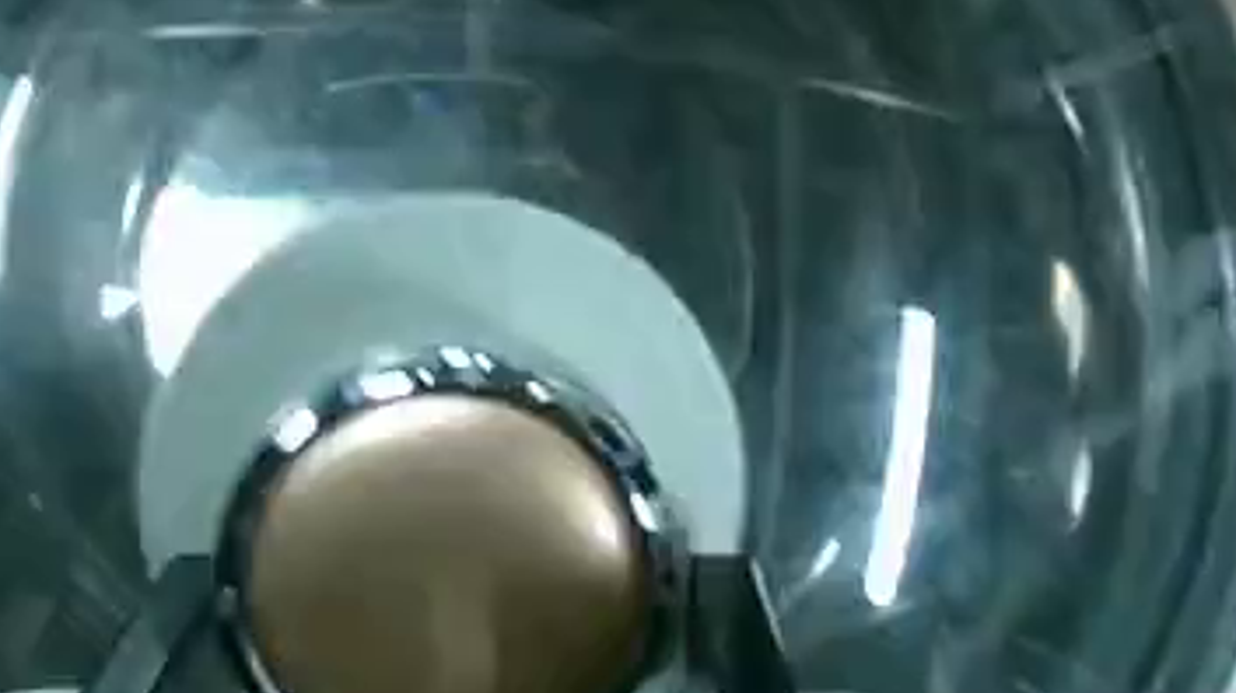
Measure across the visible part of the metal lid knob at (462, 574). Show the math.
Real size ≈ 4.2 cm
Endpoints: (247, 632), (647, 526)
Size in pixels = √((647 − 247)² + (632 − 526)²) = 414 px
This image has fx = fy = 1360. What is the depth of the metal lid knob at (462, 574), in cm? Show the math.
Depth = focal length × real size / size in pixels = 1360 × 4.2 / 414 = 13.8 cm
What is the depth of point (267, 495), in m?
0.14
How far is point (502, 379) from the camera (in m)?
0.14
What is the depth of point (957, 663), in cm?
23.9
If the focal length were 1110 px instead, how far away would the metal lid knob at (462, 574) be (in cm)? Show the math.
Depth = focal length × real size / size in pixels = 1110 × 4.2 / 414 = 11.3 cm
